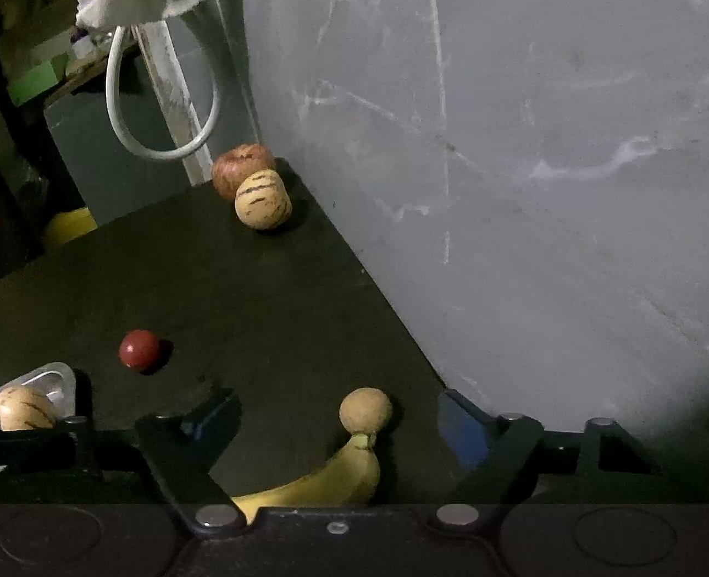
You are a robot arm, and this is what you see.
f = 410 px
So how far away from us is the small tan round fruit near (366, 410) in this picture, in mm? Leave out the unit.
204
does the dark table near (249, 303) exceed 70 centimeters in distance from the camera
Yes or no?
No.
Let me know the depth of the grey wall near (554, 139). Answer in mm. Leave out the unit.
91
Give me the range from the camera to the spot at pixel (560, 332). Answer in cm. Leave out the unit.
11.9
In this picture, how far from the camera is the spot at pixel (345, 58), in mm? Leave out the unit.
192
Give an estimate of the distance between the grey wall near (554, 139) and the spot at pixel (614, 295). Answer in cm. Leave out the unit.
4.2
